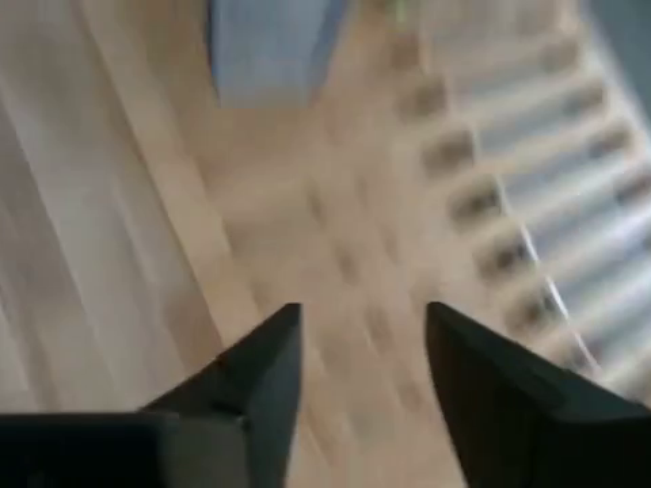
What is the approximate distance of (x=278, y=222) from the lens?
1.152 ft

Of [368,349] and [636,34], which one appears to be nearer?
[368,349]

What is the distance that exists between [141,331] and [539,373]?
0.287m

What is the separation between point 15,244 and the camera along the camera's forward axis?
29.6 centimetres

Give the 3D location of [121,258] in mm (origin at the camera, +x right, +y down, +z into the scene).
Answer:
(-145, 10, 312)

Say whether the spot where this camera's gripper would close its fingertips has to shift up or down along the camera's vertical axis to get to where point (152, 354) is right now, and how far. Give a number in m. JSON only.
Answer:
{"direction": "down", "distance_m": 0.057}

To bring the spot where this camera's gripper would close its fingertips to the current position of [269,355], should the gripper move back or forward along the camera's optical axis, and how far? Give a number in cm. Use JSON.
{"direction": "back", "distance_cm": 3.5}

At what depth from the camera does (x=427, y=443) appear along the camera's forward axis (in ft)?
1.109

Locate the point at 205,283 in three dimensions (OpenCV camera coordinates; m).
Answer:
(-0.088, 0.029, 0.323)

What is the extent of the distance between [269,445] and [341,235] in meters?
0.297

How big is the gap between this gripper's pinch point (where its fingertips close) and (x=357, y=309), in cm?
24.4

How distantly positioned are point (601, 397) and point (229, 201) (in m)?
0.309

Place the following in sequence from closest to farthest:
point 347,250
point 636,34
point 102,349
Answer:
point 102,349 < point 347,250 < point 636,34

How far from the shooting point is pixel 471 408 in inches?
3.16

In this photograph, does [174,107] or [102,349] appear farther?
[174,107]

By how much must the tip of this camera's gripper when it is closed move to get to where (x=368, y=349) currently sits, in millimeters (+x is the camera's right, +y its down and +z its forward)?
(22, 64, 235)

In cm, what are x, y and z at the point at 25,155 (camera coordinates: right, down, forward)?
(-21.3, -6.3, 31.1)

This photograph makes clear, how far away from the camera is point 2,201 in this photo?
0.300m

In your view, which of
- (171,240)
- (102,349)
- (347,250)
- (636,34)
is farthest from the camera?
(636,34)

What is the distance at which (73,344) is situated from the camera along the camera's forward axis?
29.0 centimetres

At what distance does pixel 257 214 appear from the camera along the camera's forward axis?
1.141 ft

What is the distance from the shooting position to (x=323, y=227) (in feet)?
1.183

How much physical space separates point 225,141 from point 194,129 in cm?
2.6

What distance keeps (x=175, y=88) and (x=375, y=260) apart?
0.701 feet

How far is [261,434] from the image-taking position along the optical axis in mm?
64

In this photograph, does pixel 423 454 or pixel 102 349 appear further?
pixel 423 454

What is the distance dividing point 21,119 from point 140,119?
0.264 ft
